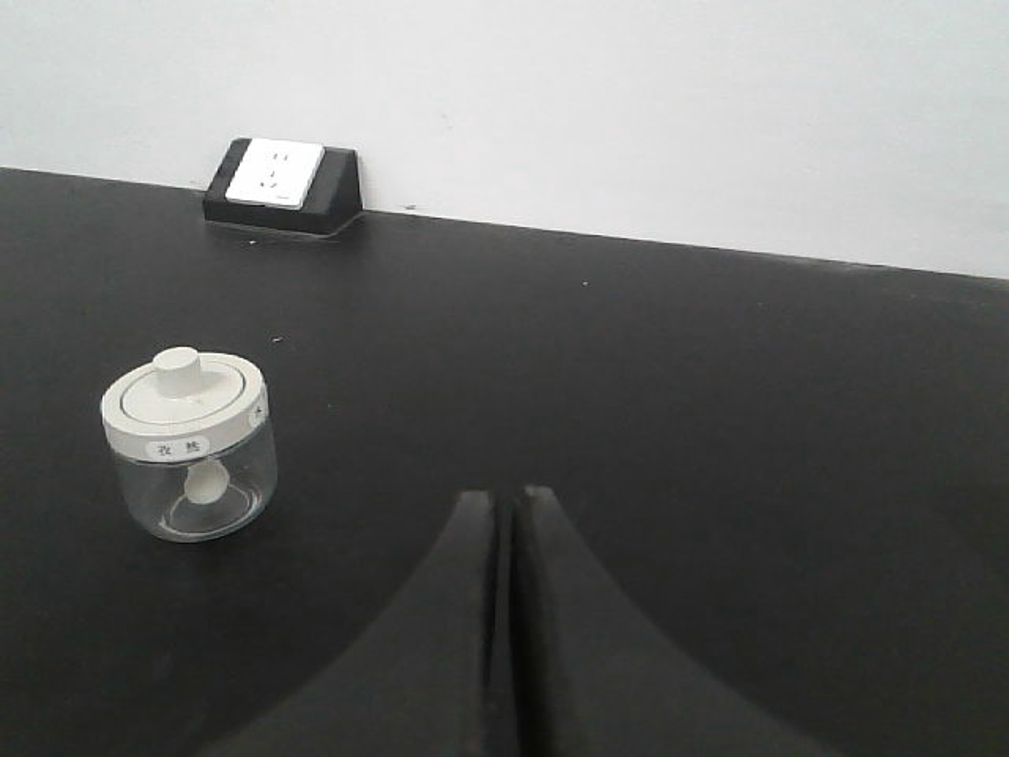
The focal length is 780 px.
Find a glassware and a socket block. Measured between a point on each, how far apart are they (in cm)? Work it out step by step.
Glassware: at (186, 447), depth ~ 38.3 cm
Socket block: at (281, 185), depth ~ 82.7 cm
Difference across the image ~ 24.1 cm
Depth difference = 82.7 - 38.3 = 44.4 cm
Distance = sqrt(difference across the image**2 + depth difference**2) = sqrt(24.1**2 + 44.4**2) = 50.5 cm
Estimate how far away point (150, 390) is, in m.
0.409
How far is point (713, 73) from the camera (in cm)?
73.2
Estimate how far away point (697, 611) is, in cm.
39.5
